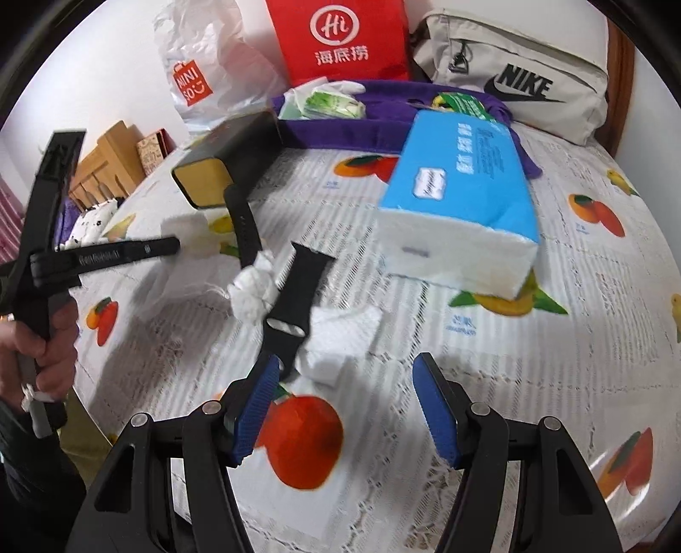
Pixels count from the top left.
Of the point at [448, 305] and the point at [304, 82], the camera is closer to the point at [448, 305].
Of the point at [402, 480] and the point at [270, 72], the camera is closer to the point at [402, 480].
Of the point at [212, 163] and the point at [402, 109], the camera is closer to the point at [212, 163].
The distance from the point at [448, 305] to the point at [270, 72] is 53 cm.
Along the camera's viewing axis, the point at [309, 160] is 27 cm out.
The point at [309, 160] and the point at [402, 480] are 30 cm apart.
